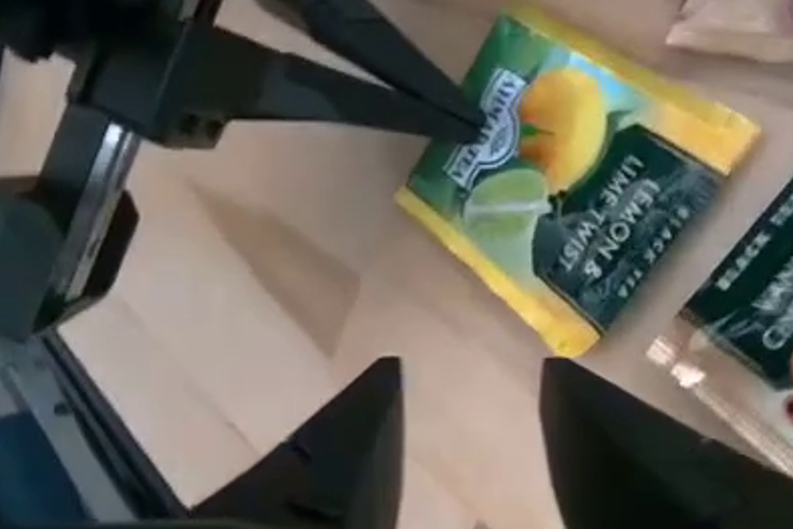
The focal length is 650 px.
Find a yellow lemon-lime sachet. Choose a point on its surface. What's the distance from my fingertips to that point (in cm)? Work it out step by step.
Where the fingertips would meet: pixel (484, 381), depth ~ 10.9 cm
Yellow lemon-lime sachet: pixel (558, 202), depth ~ 16.2 cm
Ahead = object depth - fingertip depth = 16.2 - 10.9 = 5.3 cm
Right of the fingertips ~ 2.3 cm
Down from the fingertips ~ -3.5 cm
Distance = sqrt(ahead**2 + right**2 + down**2) = sqrt(5.3**2 + 2.3**2 + (-3.5)**2) = 6.8 cm
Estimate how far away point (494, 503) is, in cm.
17.5
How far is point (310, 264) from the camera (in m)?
0.223
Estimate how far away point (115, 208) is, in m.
0.178
